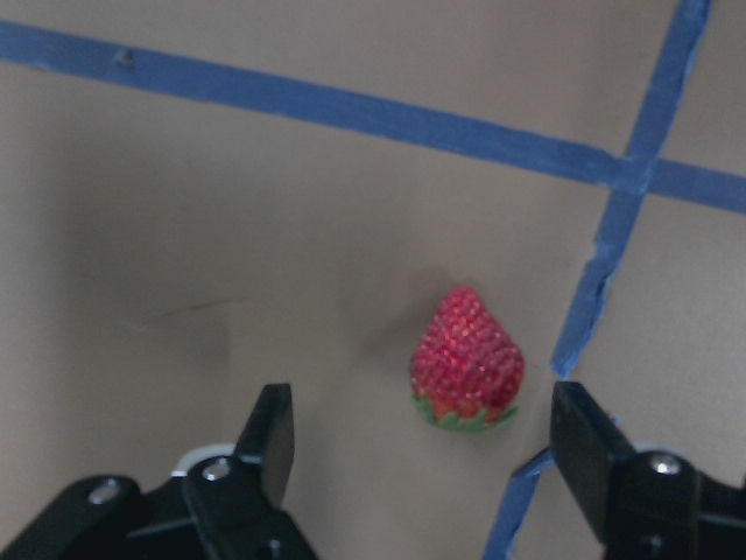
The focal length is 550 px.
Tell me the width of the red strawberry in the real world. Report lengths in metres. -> 0.031
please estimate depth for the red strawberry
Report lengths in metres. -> 0.137
